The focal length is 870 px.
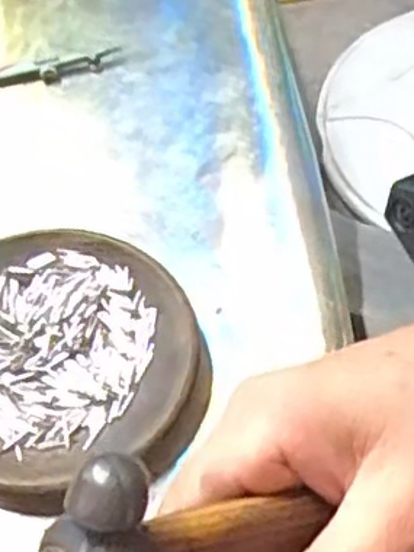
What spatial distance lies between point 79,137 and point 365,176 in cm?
66.5

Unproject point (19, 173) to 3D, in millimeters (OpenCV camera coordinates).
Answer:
(-86, -47, 411)

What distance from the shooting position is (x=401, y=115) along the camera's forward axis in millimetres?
1051

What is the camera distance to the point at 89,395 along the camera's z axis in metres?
0.340

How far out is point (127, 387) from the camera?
1.120 ft

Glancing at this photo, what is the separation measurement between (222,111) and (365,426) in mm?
231

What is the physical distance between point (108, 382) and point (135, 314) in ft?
0.102

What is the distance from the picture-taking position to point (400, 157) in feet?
3.357

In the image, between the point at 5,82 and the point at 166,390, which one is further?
the point at 5,82

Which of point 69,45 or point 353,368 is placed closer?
point 353,368

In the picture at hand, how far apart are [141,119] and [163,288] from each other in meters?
0.102

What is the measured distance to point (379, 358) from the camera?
9.30 inches

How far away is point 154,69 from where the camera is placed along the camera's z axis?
1.425 feet

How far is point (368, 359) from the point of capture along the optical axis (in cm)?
23.6

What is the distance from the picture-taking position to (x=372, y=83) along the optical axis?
1073 millimetres

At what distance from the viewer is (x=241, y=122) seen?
0.417 meters

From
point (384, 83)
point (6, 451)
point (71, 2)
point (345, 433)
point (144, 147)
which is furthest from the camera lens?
point (384, 83)

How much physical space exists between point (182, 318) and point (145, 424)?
0.047m

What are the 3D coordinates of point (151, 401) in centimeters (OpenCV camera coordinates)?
(-2.1, 4.8, 33.4)

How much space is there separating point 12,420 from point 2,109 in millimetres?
163

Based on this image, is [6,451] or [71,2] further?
[71,2]

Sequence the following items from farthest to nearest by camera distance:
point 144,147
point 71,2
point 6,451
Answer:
point 71,2
point 144,147
point 6,451

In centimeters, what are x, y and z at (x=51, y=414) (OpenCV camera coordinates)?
(-6.0, 5.4, 33.6)
